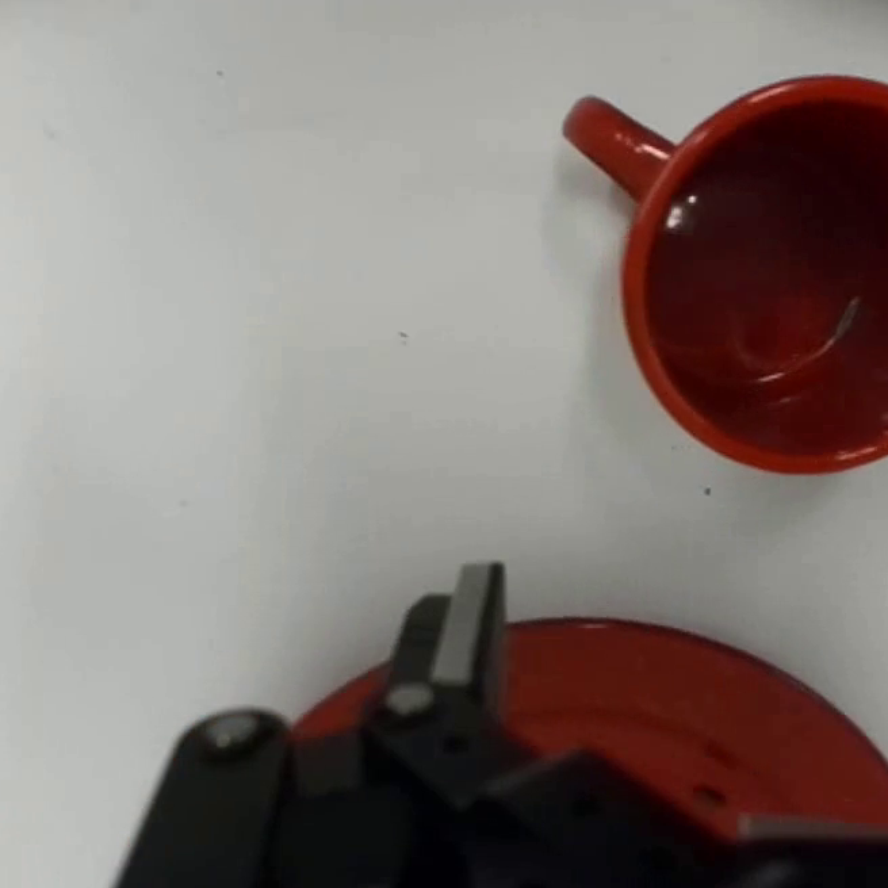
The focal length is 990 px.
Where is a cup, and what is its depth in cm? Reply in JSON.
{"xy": [819, 286], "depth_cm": 30.6}
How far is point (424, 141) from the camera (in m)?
0.292
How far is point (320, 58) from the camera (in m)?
0.285
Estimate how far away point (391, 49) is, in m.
0.285
